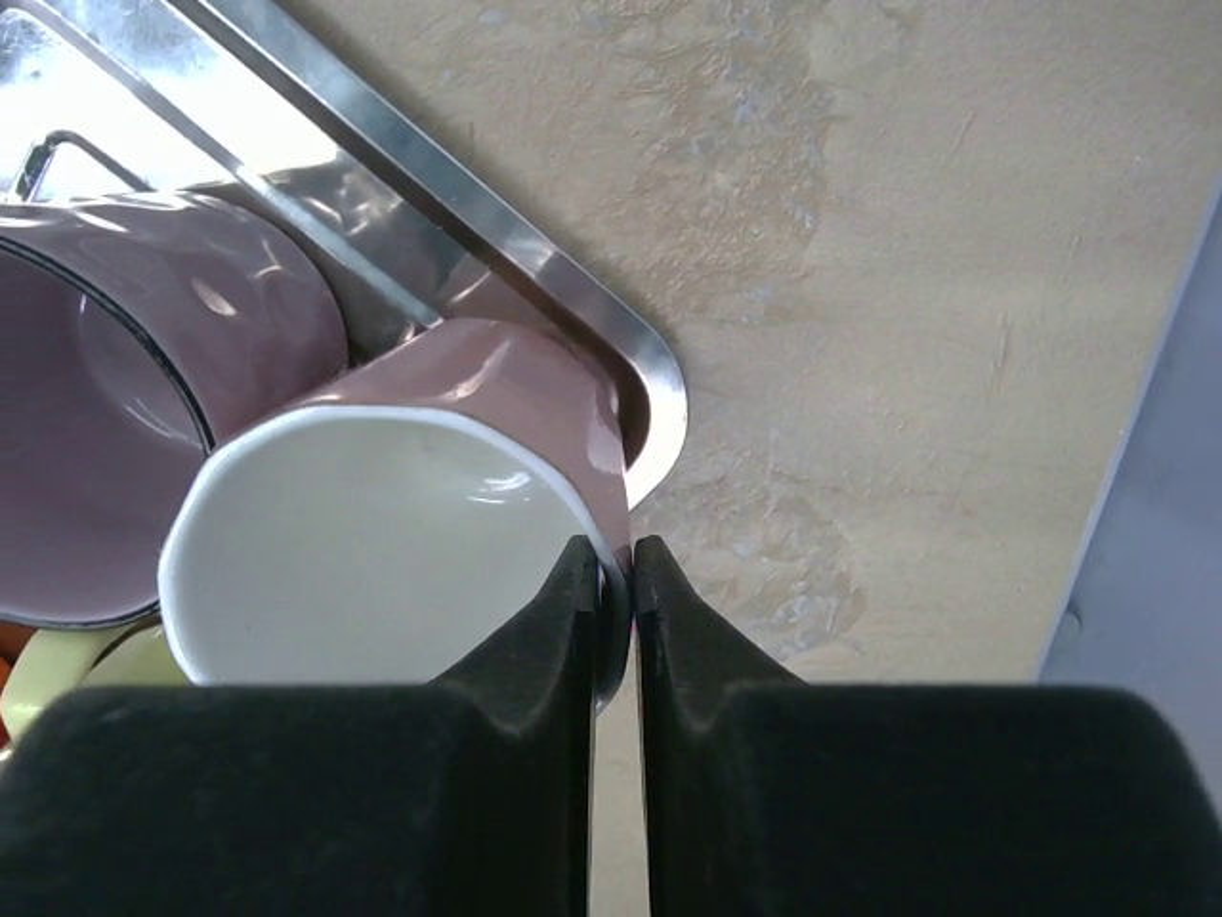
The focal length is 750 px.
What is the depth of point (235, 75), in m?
0.196
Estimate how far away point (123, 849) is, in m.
0.030
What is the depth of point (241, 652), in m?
0.147
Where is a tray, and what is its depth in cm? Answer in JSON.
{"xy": [214, 96], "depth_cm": 19.9}
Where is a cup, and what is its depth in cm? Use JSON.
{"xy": [371, 530], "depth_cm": 17.8}
